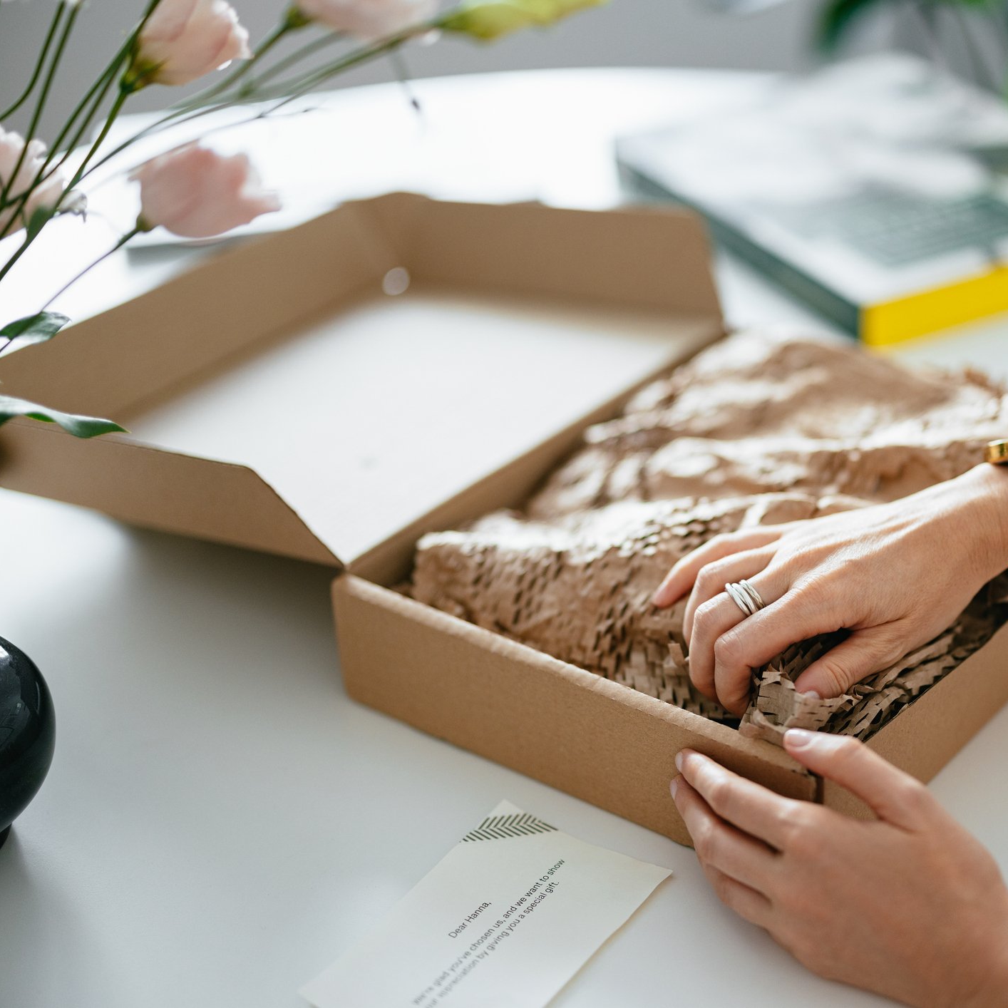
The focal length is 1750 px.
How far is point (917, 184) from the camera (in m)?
1.136
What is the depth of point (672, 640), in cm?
73.9
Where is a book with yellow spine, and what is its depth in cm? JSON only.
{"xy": [904, 197], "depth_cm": 112.2}
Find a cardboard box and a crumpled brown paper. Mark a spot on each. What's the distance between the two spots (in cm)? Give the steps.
Cardboard box: at (440, 438), depth ≈ 85.5 cm
Crumpled brown paper: at (738, 480), depth ≈ 80.5 cm
Difference across the image ≈ 14.6 cm
Depth difference = 85.5 − 80.5 = 5.0 cm
Total distance = √(difference across the image² + depth difference²) = √(14.6² + 5.0²) = 15.4 cm
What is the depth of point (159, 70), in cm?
62.4
